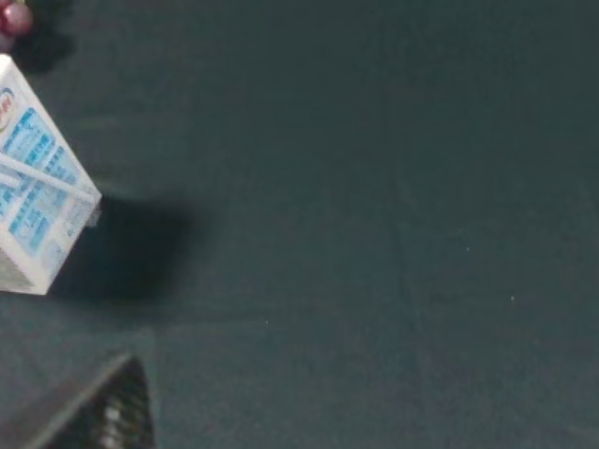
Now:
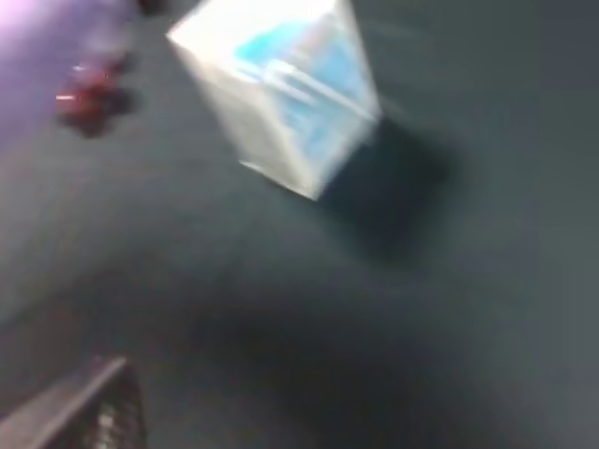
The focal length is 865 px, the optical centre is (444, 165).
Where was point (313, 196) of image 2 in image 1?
[43, 289]
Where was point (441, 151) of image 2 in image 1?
[172, 212]
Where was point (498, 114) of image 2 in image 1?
[222, 164]
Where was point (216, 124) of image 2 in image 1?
out of view
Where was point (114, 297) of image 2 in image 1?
out of view
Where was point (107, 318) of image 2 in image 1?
out of view
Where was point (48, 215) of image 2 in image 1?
out of view
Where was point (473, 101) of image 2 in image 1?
[195, 161]
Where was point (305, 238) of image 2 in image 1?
[44, 330]
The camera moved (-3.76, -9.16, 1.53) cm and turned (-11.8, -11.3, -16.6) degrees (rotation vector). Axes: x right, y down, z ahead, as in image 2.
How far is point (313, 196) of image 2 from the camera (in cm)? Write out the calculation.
Match in image 1: (43, 289)
Lens distortion: small
With the camera's turn undone = (43, 289) rotated by (11.8, 11.3, 16.6) degrees = (240, 21)
Disparity in y = 21 − 196 = -175 px
Pixels from centre = 21 − 165 = -144 px
Depth = (focal length × move down − pixels from centre × move ahead) ÷ disparity = (865 × (-9.16) − (-144) × 1.53) ÷ (-175) = (-7923.4 − (-220.32)) ÷ (-175) = -7703.08 ÷ (-175) = 44.0 cm
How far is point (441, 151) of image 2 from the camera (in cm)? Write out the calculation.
Match in image 1: (172, 212)
Lens distortion: small
With the camera's turn undone = (172, 212) rotated by (11.8, 11.3, 16.6) degrees = (369, -18)
Disparity in y = -18 − 151 = -169 px
Pixels from centre = -18 − 165 = -183 px
Depth = (focal length × move down − pixels from centre × move ahead) ÷ disparity = (865 × (-9.16) − (-183) × 1.53) ÷ (-169) = (-7923.4 − (-279.99)) ÷ (-169) = -7643.41 ÷ (-169) = 45.2 cm
